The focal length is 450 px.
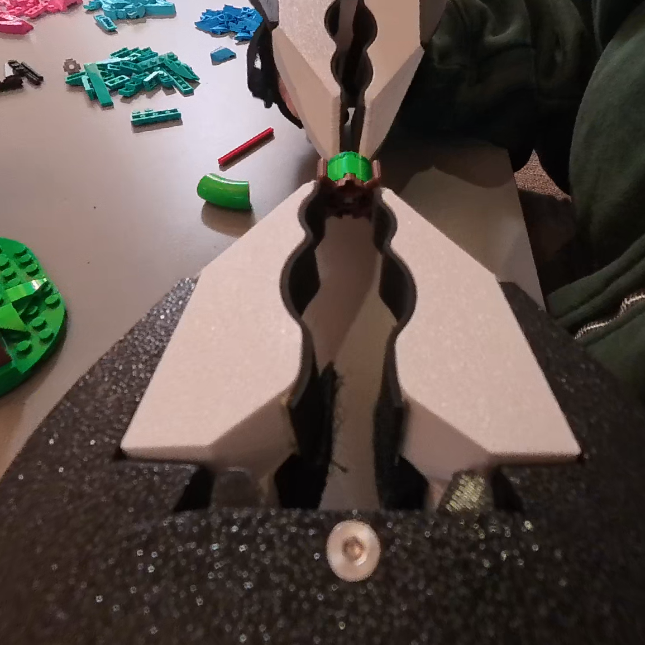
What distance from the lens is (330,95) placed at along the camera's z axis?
14.6 centimetres

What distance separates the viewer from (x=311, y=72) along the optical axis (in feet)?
0.492

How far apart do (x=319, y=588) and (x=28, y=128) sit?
335 millimetres

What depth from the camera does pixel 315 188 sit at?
0.401 feet

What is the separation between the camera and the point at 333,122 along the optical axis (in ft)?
0.481

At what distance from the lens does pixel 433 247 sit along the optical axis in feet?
0.335

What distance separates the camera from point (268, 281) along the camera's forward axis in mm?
95

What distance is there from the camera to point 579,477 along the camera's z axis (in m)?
0.064

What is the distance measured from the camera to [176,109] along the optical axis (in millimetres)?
289

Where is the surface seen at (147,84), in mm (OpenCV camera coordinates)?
(-127, -176, 308)

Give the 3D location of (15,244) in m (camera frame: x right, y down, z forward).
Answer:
(-0.146, -0.041, 0.222)

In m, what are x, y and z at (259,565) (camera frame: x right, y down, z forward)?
(-0.006, 0.025, 0.055)

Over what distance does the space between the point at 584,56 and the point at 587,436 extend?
0.288 meters

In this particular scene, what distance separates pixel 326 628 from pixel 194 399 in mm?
37

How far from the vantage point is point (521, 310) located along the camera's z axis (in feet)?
0.285
